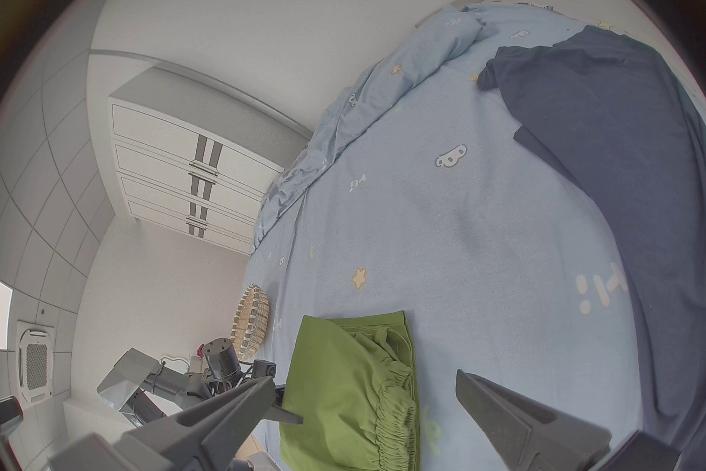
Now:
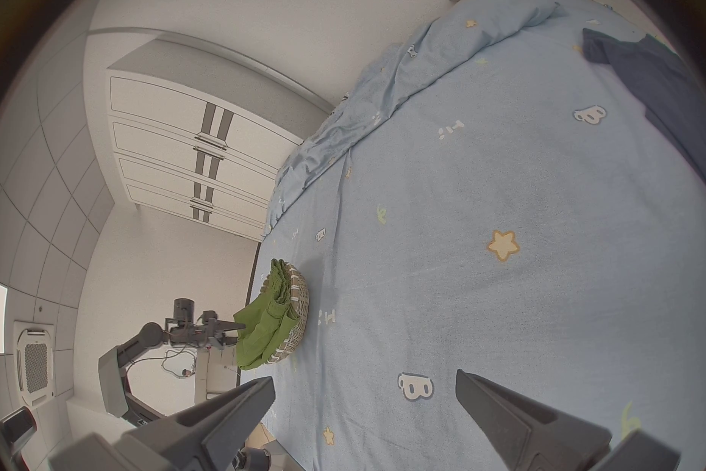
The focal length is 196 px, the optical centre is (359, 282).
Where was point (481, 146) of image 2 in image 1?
[368, 199]
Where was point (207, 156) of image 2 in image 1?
[201, 180]
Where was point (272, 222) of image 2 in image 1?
[256, 243]
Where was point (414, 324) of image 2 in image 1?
hidden
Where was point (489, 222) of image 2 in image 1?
[356, 261]
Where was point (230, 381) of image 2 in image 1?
hidden
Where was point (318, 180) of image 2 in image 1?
[287, 213]
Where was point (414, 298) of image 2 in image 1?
[316, 312]
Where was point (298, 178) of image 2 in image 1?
[273, 209]
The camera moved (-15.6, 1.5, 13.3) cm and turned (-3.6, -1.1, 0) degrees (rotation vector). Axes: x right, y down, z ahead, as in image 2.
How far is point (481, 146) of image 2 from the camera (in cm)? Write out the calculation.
Same point in image 1: (368, 199)
Lens distortion: too large to triangulate
Depth ≈ 22.5 cm
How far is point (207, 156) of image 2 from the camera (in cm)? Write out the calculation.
Same point in image 1: (201, 180)
Lens distortion: too large to triangulate
Depth ≈ 103.9 cm
